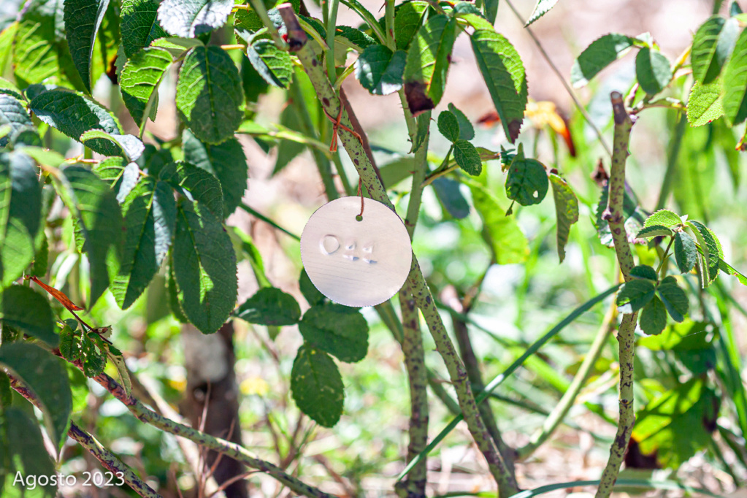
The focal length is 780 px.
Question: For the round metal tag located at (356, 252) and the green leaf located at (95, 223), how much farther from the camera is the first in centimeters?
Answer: 7.0 cm farther.

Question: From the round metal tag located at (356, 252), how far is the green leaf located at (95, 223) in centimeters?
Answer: Best guess: 10.3 cm.

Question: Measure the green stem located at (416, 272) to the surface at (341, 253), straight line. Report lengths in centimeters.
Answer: roughly 3.0 cm

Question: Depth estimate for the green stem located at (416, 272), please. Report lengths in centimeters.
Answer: Depth: 30.2 cm.

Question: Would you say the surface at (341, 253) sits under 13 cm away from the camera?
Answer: No

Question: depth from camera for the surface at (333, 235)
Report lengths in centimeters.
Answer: 30.3 cm from the camera.

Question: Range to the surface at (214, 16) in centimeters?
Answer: Roughly 26.3 cm.

